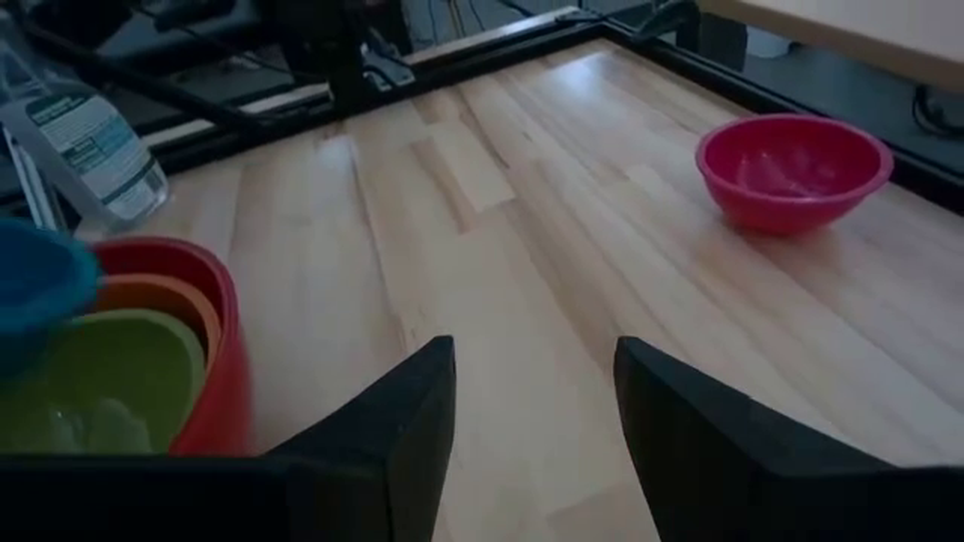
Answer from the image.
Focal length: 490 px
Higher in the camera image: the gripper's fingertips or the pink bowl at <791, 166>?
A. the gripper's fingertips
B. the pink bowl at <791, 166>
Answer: B
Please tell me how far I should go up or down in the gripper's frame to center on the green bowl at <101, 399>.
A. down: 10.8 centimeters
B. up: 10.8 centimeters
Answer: A
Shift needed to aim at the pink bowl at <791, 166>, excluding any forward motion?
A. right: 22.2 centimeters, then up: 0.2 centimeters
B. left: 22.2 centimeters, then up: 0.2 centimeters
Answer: A
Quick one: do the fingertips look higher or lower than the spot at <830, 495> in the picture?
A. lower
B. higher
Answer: B
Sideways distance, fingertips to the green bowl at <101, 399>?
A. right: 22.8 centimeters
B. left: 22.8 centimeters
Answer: B
